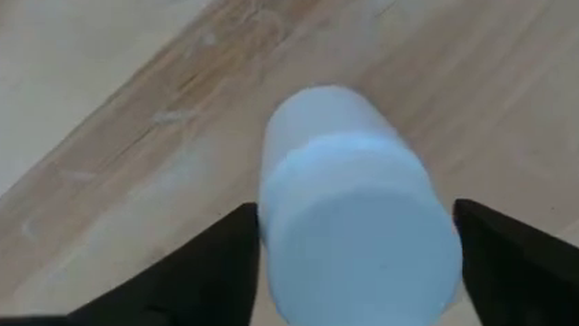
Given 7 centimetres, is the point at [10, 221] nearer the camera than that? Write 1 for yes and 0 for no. 0
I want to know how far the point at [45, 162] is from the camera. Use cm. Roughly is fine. 15 centimetres from the camera.
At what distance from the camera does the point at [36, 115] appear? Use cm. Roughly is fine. About 15 centimetres from the camera.
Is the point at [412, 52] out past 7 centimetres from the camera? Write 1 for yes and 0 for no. 1
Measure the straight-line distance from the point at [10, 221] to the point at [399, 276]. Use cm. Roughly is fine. Looks like 14 centimetres.
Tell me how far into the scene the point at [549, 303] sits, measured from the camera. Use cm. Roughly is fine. 7 centimetres.
